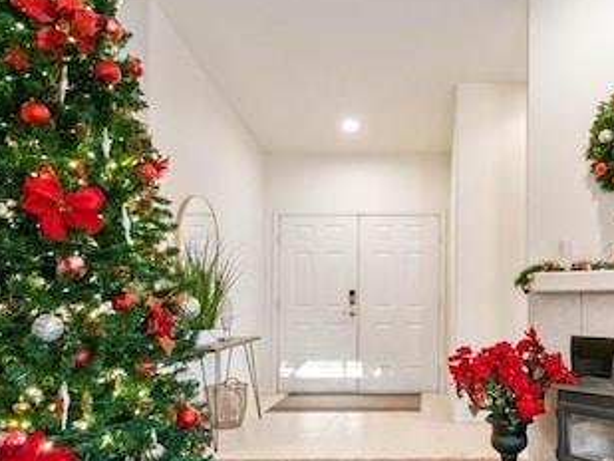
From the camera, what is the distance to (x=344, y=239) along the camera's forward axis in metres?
5.88

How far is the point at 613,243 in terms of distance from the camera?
8.01 ft

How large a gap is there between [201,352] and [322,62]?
283cm

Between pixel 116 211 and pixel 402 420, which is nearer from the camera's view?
pixel 116 211

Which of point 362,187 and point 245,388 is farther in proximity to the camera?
point 362,187

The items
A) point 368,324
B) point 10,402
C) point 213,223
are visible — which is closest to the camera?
point 10,402

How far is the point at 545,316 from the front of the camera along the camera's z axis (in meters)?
2.72

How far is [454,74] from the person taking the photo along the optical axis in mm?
4067

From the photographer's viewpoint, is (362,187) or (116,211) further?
(362,187)

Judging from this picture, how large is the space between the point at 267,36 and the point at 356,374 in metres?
3.47

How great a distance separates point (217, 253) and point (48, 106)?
2.60 m

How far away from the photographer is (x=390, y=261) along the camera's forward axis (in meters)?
5.71

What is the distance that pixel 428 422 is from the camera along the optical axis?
3919 mm

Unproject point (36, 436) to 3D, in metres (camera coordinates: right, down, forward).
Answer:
(-0.70, 0.56, 1.57)

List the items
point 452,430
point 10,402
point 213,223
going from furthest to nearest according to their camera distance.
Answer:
point 213,223, point 452,430, point 10,402

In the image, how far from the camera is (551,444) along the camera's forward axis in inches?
104

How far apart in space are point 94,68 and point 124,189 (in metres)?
0.40

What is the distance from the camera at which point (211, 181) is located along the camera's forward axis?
14.5 feet

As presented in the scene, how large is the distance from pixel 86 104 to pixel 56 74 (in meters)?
0.11

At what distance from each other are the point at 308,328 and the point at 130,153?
4256 millimetres

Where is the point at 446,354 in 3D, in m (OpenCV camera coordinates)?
(1.46, 1.30, 5.20)

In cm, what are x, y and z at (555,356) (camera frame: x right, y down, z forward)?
(128, 65, 243)

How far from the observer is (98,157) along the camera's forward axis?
179 centimetres
